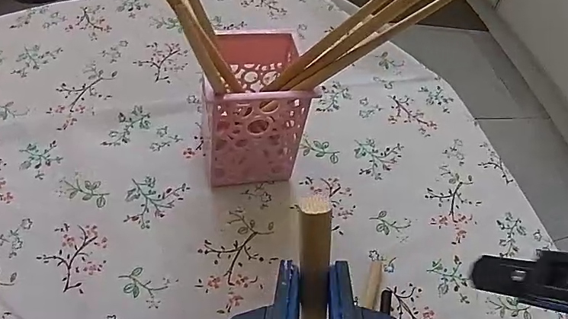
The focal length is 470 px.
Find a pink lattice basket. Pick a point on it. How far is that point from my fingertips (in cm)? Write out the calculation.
Where the fingertips would meet: pixel (316, 284), depth ≈ 13.1 cm
Pink lattice basket: pixel (251, 132), depth ≈ 33.3 cm
Ahead = object depth - fingertip depth = 33.3 - 13.1 = 20.2 cm
Right of the fingertips ≈ -4.7 cm
Down from the fingertips ≈ -5.5 cm
Total distance = sqrt(ahead^2 + right^2 + down^2) = sqrt(20.2^2 + (-4.7)^2 + (-5.5)^2) = 21.5 cm
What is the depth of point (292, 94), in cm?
30.8
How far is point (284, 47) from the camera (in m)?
0.36
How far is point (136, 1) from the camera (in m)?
0.48
